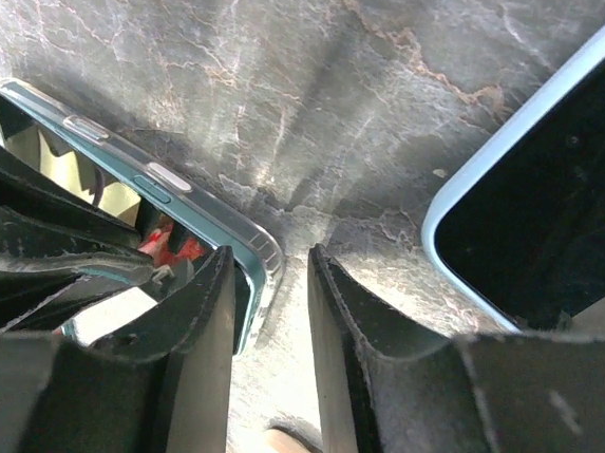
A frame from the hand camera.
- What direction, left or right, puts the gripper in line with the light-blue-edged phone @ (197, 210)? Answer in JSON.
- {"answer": "left"}
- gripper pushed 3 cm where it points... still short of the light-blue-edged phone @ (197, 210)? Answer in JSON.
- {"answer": false}
